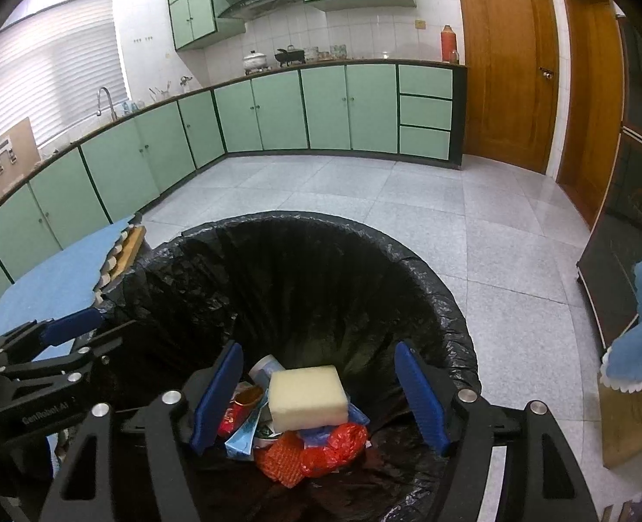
[INFO] depth to the red plastic bag near column 338, row 449: 246mm
[INFO] depth at the pale yellow sponge near column 308, row 397: 281mm
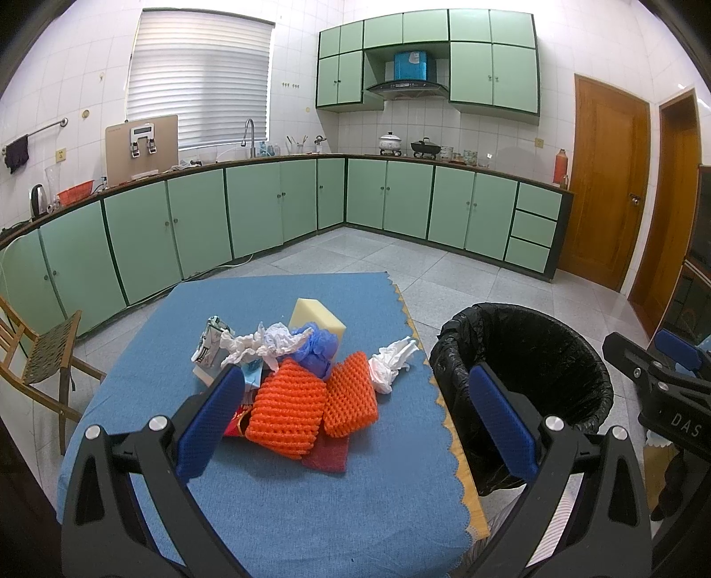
[INFO] depth to the counter near column 267, row 503: 205mm
[INFO] depth at the cabinets near column 276, row 205: 2036mm
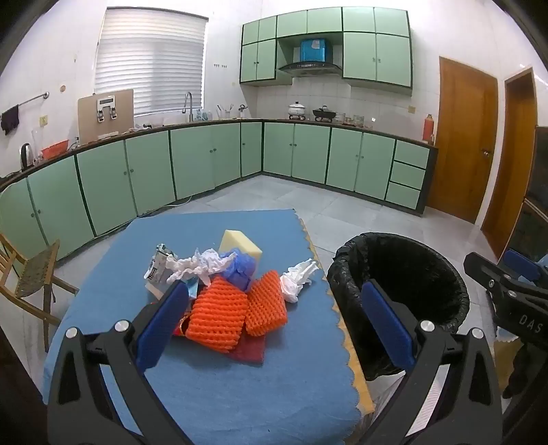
[INFO] depth to the crushed printed pack near column 158, row 267: 296mm
[INFO] depth at the yellow block near column 240, row 245: 370mm
